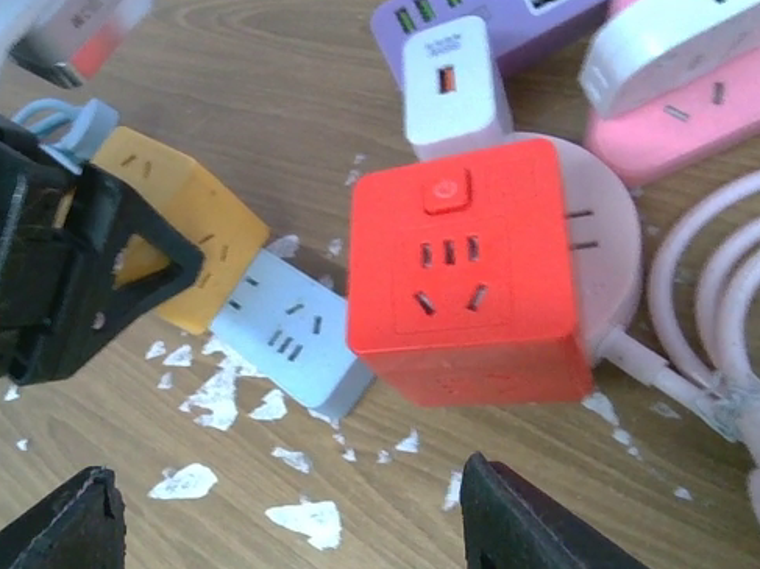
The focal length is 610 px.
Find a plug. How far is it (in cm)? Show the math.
Location: (456, 113)
Endpoints: (405, 100), (498, 75)
Span in pixels = √((498 − 405)² + (100 − 75)²) = 96 px
True span ≈ 3.0 cm
Distance = focal length × true span ÷ span in pixels = 610 × 3.0 ÷ 96 = 19.1 cm
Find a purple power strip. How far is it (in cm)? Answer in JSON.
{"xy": [540, 3], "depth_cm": 25.2}
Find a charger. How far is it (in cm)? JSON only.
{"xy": [723, 8], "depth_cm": 15.4}
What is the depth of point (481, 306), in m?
0.15
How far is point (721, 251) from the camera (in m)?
0.20
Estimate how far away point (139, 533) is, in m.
0.28
